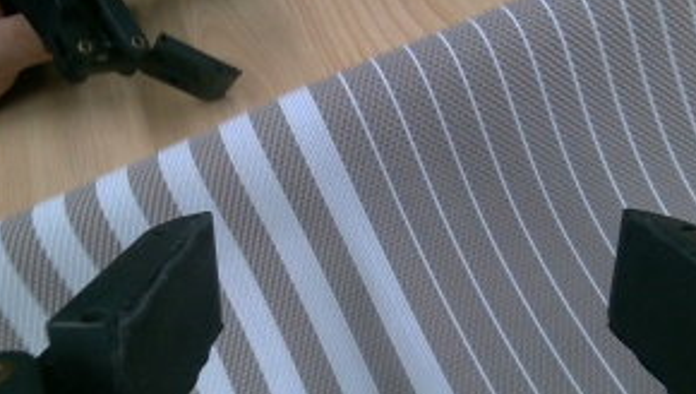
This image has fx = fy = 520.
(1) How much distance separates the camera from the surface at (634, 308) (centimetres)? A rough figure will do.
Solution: Estimated at 9 centimetres.
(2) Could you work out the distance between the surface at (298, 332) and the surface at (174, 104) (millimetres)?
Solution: 142 millimetres
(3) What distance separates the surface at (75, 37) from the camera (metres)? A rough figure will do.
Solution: About 0.22 metres from the camera.
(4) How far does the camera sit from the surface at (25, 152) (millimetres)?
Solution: Around 265 millimetres.
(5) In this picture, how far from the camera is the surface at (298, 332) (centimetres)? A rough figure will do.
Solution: Approximately 19 centimetres.
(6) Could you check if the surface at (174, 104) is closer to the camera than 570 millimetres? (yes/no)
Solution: yes
